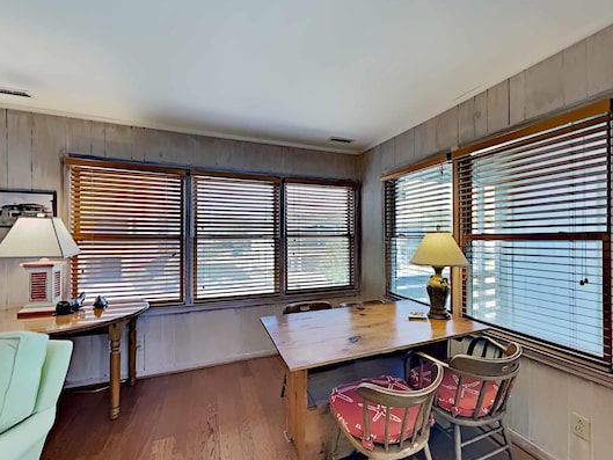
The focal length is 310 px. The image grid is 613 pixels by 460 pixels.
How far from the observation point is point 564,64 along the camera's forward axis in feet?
5.70

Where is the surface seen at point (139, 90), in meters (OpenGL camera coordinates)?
(-1.26, 1.06, -2.48)

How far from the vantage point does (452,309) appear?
99.1 inches

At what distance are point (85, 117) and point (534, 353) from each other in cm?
406

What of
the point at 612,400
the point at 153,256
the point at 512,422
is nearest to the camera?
the point at 612,400

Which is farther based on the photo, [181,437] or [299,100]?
[299,100]

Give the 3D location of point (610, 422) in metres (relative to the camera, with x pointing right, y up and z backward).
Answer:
(1.59, -1.01, -1.49)

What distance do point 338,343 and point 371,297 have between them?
6.74 ft

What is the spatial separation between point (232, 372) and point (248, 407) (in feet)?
2.29

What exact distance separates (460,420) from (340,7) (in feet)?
7.21

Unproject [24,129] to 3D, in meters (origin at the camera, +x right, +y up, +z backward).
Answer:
(-2.40, 0.86, -2.85)

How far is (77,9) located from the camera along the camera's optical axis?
1.62m

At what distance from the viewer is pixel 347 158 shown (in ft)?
13.0

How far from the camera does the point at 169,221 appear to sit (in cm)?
325

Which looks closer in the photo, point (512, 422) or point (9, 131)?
point (512, 422)

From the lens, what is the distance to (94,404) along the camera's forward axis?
266 cm

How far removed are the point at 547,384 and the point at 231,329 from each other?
284 centimetres

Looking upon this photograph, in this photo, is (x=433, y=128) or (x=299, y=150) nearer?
(x=433, y=128)

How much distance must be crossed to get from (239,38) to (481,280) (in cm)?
235

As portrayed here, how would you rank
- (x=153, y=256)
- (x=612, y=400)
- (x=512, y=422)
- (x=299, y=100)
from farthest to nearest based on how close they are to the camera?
(x=153, y=256), (x=299, y=100), (x=512, y=422), (x=612, y=400)

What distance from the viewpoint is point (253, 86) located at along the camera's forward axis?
235cm

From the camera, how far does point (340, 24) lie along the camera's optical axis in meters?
1.65

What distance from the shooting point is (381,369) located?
2239 millimetres
